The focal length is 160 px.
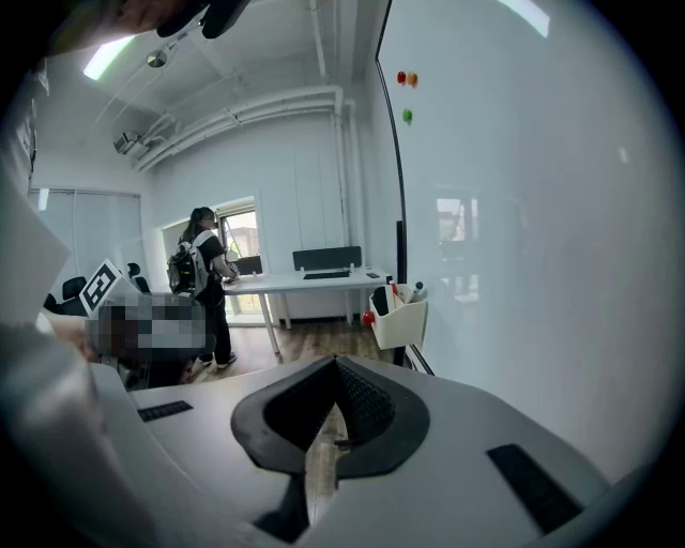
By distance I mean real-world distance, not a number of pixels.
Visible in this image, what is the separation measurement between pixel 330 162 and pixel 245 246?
5.351 feet

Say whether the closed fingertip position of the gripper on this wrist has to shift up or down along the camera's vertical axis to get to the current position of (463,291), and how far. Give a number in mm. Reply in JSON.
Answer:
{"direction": "up", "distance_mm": 29}

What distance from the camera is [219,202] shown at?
1803 mm

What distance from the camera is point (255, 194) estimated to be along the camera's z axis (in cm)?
178.0

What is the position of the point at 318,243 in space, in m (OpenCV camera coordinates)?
(-0.264, -0.373, 1.912)

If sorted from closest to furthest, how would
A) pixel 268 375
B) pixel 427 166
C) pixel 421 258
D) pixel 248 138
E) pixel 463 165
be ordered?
pixel 268 375 → pixel 463 165 → pixel 427 166 → pixel 421 258 → pixel 248 138

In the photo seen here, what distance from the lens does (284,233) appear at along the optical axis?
1.890 m

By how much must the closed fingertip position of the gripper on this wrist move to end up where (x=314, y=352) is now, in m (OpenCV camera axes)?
(-0.264, 0.756, 1.463)

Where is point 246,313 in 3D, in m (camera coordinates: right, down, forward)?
(-1.501, 0.619, 2.352)

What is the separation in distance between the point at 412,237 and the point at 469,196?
188 mm

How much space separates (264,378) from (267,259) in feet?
6.830

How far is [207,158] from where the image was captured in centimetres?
164.1

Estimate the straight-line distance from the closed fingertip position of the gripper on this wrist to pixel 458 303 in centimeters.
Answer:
20.9

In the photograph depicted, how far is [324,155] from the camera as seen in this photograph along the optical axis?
1.687 metres

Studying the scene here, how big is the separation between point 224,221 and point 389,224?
231.2 cm

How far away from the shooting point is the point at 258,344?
1716 mm

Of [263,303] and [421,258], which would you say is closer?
[421,258]

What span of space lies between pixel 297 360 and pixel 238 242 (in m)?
1.839

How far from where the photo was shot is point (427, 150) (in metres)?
0.223

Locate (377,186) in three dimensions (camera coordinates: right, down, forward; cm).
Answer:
(43.8, -104.2, 175.7)

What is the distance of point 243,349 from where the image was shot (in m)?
1.610

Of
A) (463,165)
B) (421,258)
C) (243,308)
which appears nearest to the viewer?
(463,165)

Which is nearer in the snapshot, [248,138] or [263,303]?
[263,303]

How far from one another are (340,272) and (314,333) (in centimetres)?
85.4

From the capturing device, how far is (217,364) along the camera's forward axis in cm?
130.2

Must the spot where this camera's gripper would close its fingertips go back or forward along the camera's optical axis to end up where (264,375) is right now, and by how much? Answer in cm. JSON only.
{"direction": "back", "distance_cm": 3.1}
